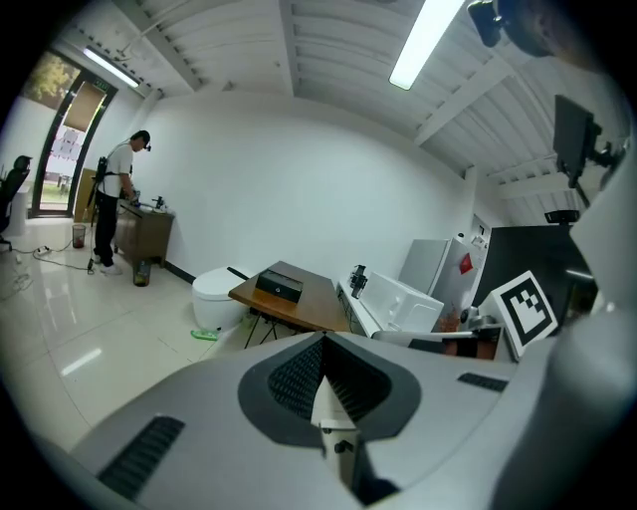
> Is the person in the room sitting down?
No, the person is standing.
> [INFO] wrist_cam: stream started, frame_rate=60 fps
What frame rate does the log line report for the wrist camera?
60 fps
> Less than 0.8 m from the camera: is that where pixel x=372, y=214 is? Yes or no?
no
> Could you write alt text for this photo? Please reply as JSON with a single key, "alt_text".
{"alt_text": "Fisheye view of a white-walled room with a person standing at a desk, a white toilet, and a wooden table holding a black case."}
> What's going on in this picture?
A wide fisheye view shows a bright white room where a person in a white top and dark trousers stands at a desk near a glass door, with a toilet, a wooden table and white appliances nearby.
